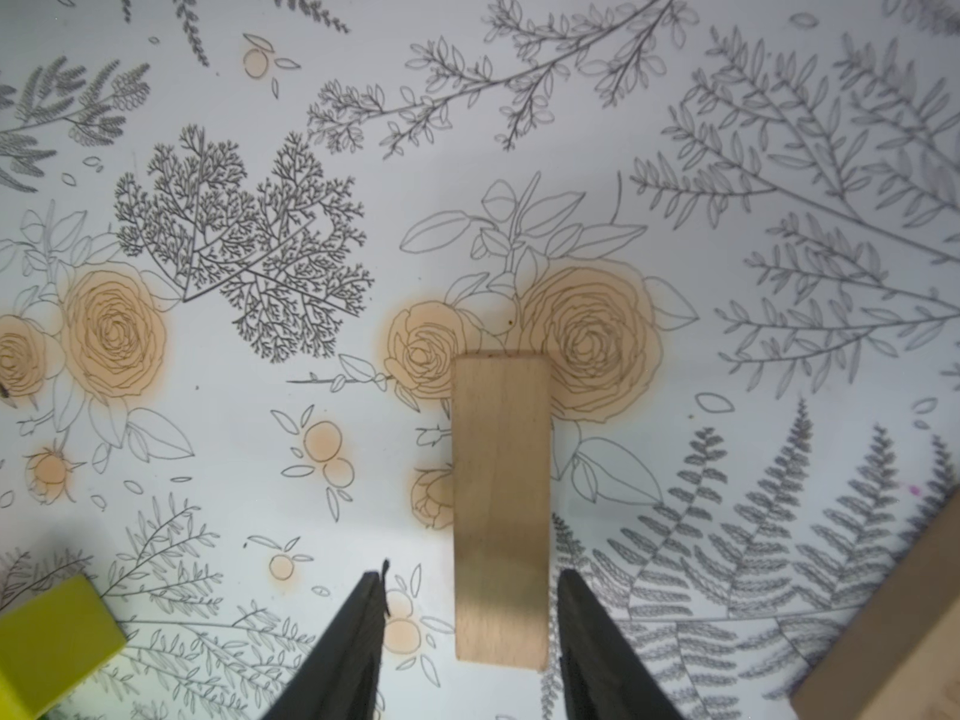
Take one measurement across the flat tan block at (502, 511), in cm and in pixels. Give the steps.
Actual size ≈ 2.5 cm
Edge pixels: (452, 511), (550, 511)
Size in pixels = 550 − 452 = 98 px
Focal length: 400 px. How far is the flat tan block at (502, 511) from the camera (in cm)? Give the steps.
Depth = focal length × actual size / size in pixels = 400 × 2.5 / 98 = 10.2 cm
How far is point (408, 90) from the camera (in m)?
0.110
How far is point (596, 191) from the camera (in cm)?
10.5
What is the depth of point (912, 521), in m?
0.099
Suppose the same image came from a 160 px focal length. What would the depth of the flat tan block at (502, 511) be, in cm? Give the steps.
Depth = focal length × actual size / size in pixels = 160 × 2.5 / 98 = 4.1 cm
